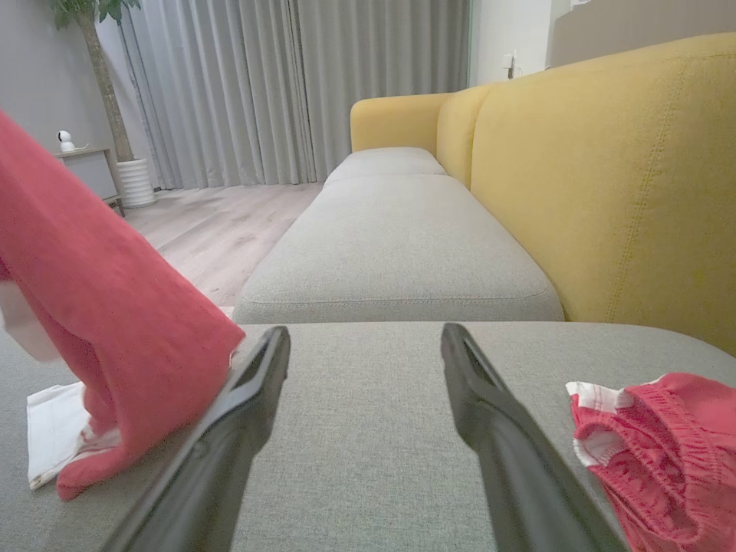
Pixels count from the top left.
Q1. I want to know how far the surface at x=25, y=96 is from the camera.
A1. Approximately 2441 millimetres.

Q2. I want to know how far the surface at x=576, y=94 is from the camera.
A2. Approximately 678 millimetres.

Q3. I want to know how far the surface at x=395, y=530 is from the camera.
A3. Approximately 210 millimetres.

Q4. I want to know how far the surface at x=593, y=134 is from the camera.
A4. Approximately 589 millimetres.

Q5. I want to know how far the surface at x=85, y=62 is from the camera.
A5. Approximately 2957 millimetres.

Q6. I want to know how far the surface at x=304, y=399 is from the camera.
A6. Approximately 315 millimetres.

